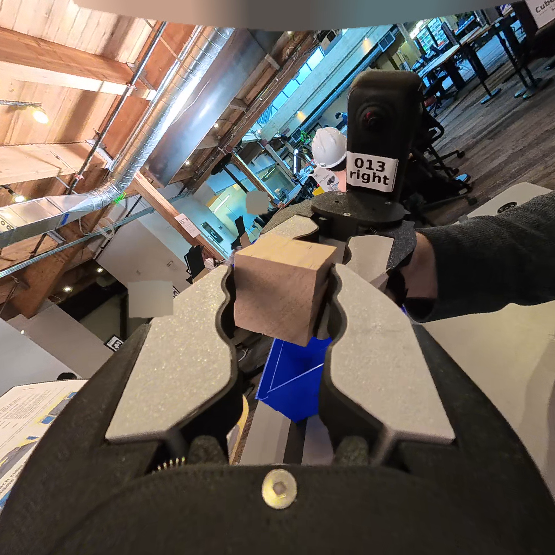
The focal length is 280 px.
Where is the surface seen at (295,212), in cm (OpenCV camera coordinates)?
(1.4, -5.0, 22.2)

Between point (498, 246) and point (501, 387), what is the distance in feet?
0.619

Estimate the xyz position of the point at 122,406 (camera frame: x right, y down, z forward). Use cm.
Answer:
(-3.6, 3.0, 6.5)

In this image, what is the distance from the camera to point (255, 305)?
0.133m

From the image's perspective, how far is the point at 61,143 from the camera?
3.885 meters

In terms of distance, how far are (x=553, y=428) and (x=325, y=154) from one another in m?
1.611

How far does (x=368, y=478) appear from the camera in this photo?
4.8cm

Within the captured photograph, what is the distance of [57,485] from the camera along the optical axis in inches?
2.02

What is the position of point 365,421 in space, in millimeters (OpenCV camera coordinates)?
(20, 32, 62)

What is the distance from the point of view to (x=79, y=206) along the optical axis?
375.2 cm

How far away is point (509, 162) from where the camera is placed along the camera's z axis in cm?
226.0

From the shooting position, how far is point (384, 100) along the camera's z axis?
7.15 inches

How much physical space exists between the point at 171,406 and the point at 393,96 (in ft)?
0.665

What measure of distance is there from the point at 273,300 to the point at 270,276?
1.1 centimetres

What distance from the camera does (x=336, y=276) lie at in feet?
0.377

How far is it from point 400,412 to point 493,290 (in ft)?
0.874

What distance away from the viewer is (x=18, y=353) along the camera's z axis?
3786 mm
